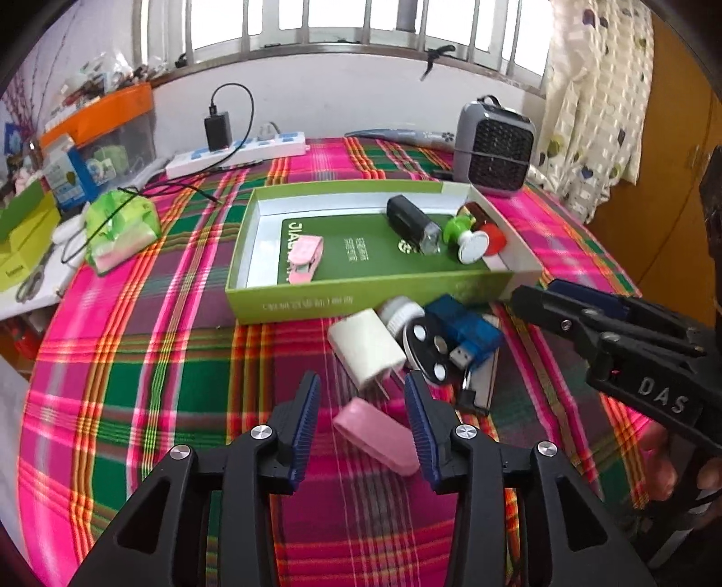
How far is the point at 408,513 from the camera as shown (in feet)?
0.369

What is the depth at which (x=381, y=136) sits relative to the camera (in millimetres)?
472

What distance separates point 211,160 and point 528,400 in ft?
1.691

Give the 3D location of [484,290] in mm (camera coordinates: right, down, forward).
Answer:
(95, -12, 196)

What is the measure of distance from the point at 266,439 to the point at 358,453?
7.7cm

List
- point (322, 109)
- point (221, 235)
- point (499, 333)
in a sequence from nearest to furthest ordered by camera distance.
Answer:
point (499, 333)
point (221, 235)
point (322, 109)

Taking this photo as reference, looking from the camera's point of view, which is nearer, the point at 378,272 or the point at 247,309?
the point at 247,309

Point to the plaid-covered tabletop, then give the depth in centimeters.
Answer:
(135, 361), 15.5 centimeters

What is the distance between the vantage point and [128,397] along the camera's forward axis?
137mm

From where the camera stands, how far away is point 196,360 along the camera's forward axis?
0.533 ft

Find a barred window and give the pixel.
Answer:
(342, 22)

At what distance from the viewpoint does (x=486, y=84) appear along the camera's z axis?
0.506 m

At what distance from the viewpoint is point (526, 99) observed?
0.530 metres

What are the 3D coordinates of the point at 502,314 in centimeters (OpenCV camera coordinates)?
(11.4, 0.6, 20.3)

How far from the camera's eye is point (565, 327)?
9.9cm

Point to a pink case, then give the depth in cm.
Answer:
(374, 435), 12.1 cm

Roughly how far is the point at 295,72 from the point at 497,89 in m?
0.531

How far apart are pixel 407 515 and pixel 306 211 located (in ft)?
0.904

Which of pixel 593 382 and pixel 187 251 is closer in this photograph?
pixel 593 382

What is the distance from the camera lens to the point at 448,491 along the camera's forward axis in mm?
65
